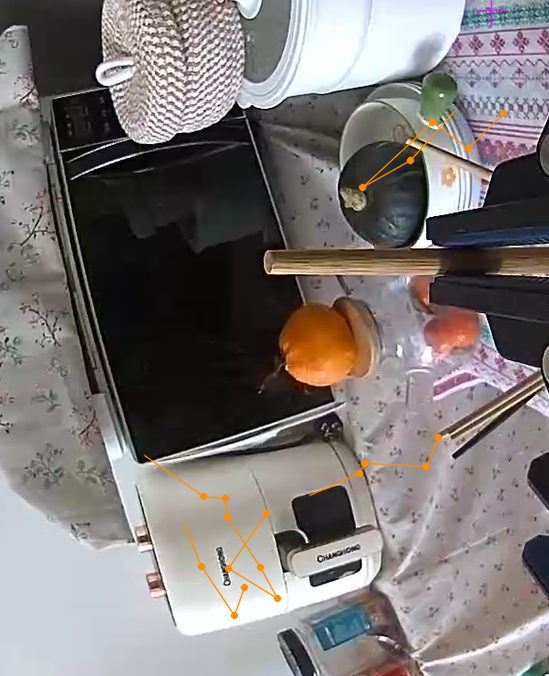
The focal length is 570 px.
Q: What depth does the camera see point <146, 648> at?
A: 34.8 inches
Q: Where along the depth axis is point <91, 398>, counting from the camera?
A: 22.1 inches
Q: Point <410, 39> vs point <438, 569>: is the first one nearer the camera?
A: yes
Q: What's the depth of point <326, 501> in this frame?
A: 27.9 inches
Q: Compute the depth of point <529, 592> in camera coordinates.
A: 27.7 inches
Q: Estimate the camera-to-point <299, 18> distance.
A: 14.6 inches
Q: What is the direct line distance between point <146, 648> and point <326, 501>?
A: 19.0 inches
